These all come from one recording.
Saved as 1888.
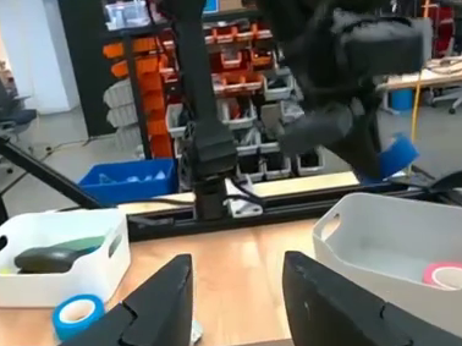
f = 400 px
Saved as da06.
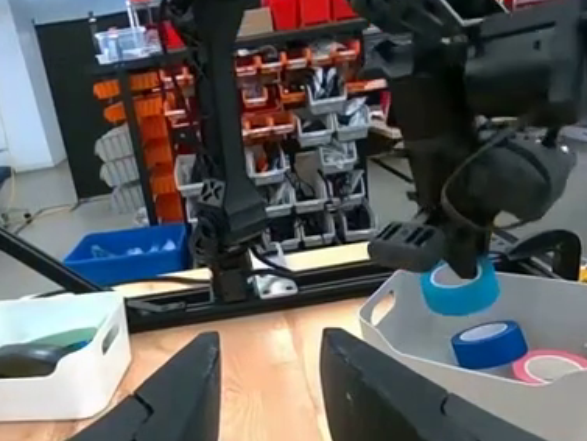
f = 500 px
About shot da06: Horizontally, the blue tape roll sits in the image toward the right.
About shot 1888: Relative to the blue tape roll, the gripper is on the right.
